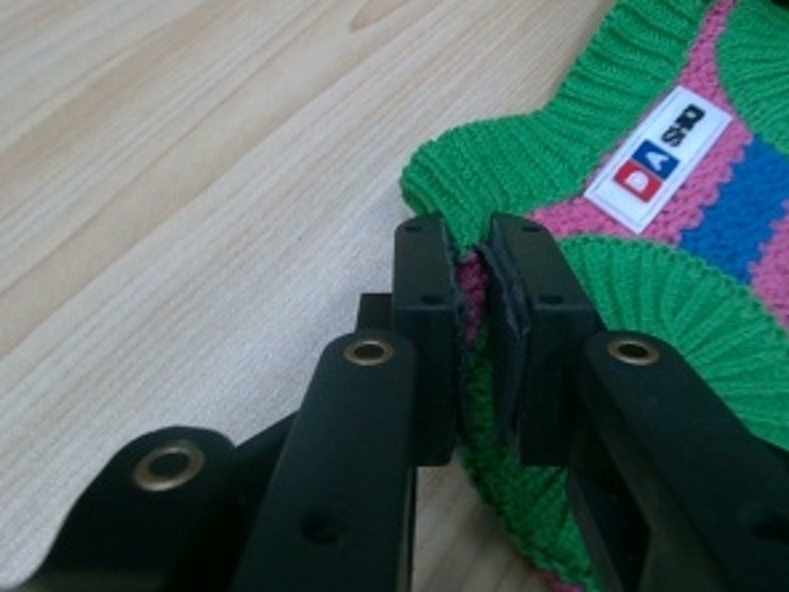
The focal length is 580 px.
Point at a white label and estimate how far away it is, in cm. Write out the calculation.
Pixel: (649, 169)
Endpoints: (633, 136), (685, 178)
Size in pixels = √((685 - 633)² + (178 - 136)²) = 67 px
Physical size ≈ 1.3 cm
Depth = focal length · physical size / size in pixels = 580 · 1.3 / 67 = 11.3 cm
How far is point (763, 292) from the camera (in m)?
0.100
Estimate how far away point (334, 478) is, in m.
0.055
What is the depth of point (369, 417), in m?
0.063
